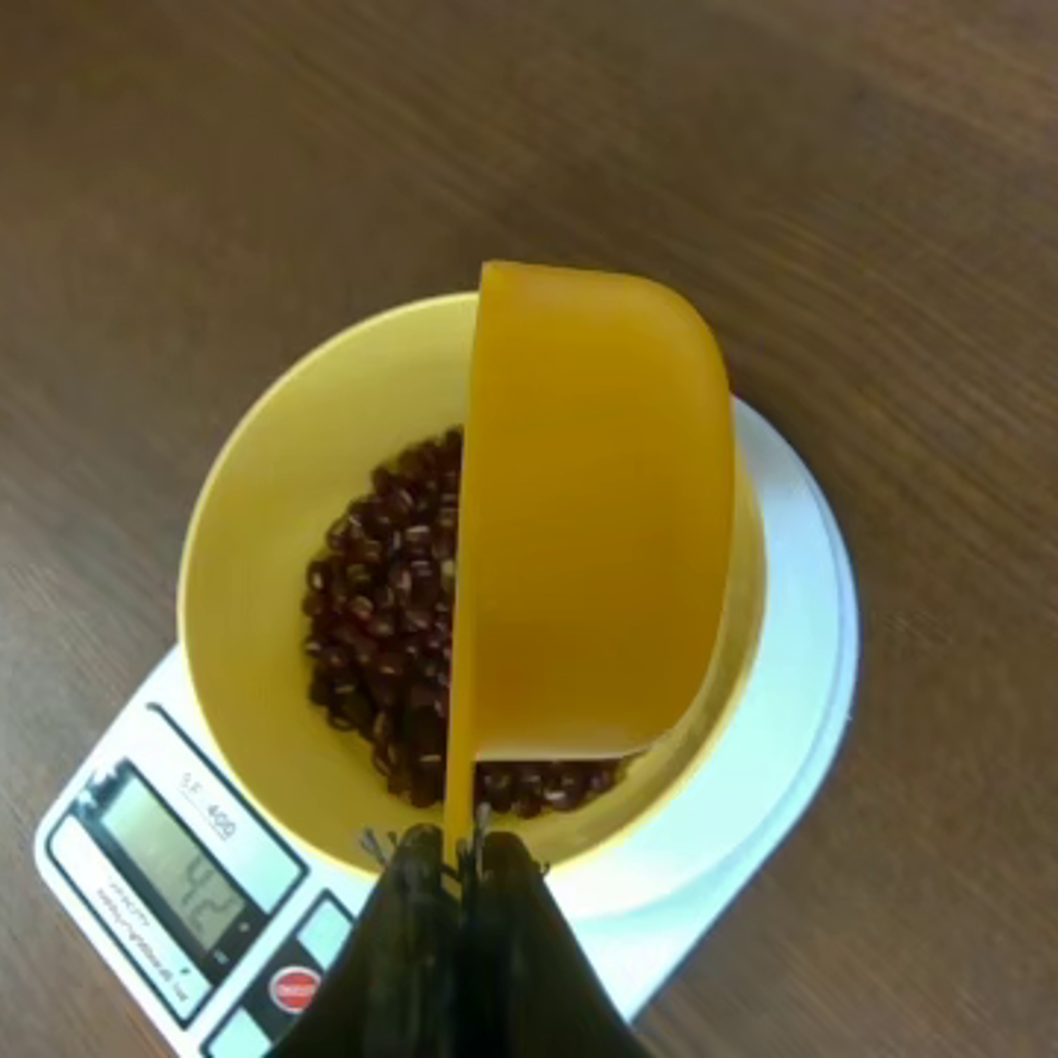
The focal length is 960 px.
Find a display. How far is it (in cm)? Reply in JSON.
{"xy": [171, 862], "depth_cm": 25.6}
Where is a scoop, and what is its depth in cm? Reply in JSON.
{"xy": [595, 436], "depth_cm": 10.7}
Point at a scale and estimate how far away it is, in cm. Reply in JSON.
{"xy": [210, 909], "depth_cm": 25.0}
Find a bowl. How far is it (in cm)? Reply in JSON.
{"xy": [374, 395], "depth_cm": 22.3}
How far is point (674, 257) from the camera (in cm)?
28.9
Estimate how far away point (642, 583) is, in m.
0.105
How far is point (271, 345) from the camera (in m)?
0.318
